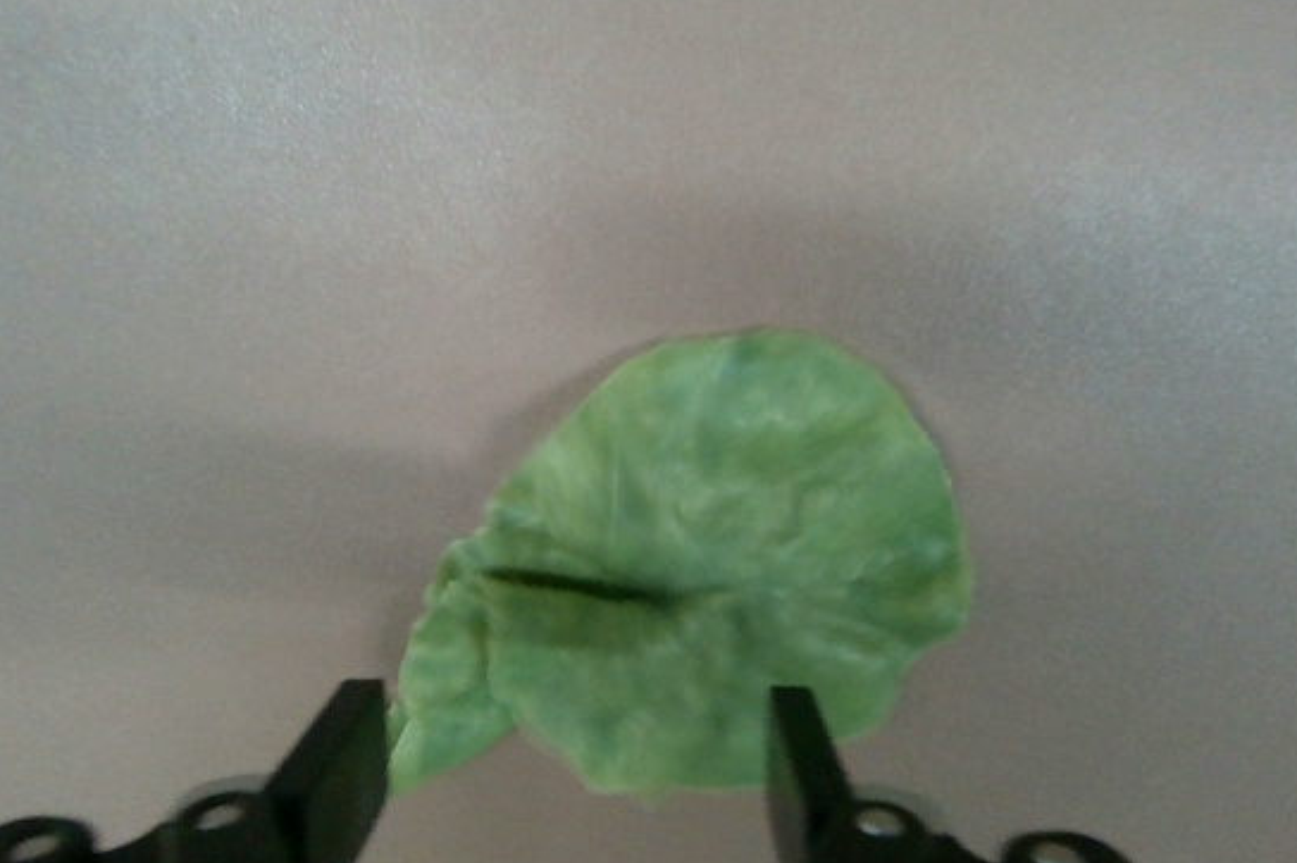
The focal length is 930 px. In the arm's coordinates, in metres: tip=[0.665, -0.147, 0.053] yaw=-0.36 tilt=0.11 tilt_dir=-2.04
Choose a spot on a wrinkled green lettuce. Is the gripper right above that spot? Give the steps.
Wrinkled green lettuce: pixel (699, 587)
Where the gripper would land: (590, 642)
Offset right in the picture ~ 0.025 m
Offset up in the picture ~ 0.010 m
Picture right, in the arm's axes = (cos(yaw), sin(yaw)) = (cos(-0.36), sin(-0.36)) = (0.936, -0.352)
Picture up, in the arm's axes = (-sin(yaw), cos(yaw)) = (0.352, 0.936)
Move = offset right * picture right + offset up * picture up = 0.025 * (0.936, -0.352) + 0.010 * (0.352, 0.936) = (0.027, 0.001) m
Target = tip + move = (0.665, -0.147) + (0.027, 0.001) = (0.692, -0.146) m
Distance to move = sqrt(0.027**2 + 0.001**2) = 0.027 m
Lined up (within 0.02 m)? 0.027 >= 0.02, so no
